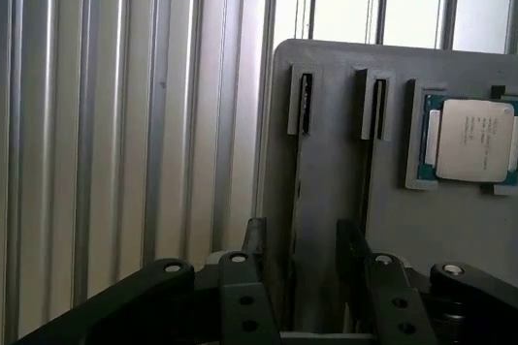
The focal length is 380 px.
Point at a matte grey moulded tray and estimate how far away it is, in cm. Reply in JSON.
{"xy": [335, 69], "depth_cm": 20.8}
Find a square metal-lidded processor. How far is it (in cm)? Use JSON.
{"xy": [471, 139], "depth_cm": 19.5}
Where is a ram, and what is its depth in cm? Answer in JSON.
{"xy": [296, 194], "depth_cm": 20.8}
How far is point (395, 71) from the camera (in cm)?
20.7
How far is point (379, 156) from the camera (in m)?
0.209
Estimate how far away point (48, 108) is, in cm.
21.7
